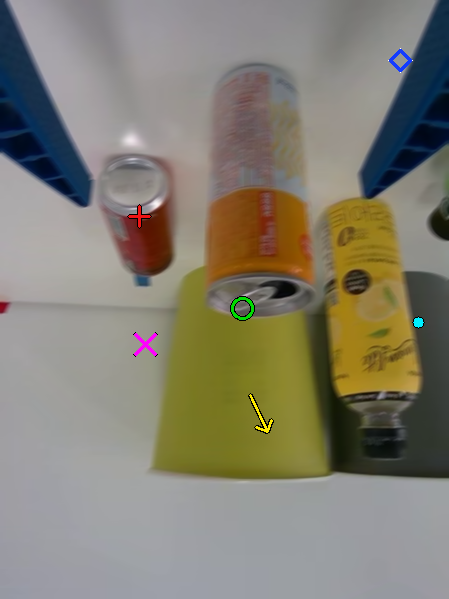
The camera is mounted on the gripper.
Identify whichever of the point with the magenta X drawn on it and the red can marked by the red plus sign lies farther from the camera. The point with the magenta X drawn on it
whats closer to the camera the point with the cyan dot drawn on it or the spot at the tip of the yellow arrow The spot at the tip of the yellow arrow
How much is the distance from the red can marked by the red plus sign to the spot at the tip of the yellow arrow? About 8.9 in
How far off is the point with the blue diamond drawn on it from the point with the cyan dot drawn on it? About 11.4 in
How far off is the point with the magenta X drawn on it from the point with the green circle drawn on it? About 15.7 in
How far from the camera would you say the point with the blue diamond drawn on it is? About 7.9 in
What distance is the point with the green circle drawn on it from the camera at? About 7.3 in
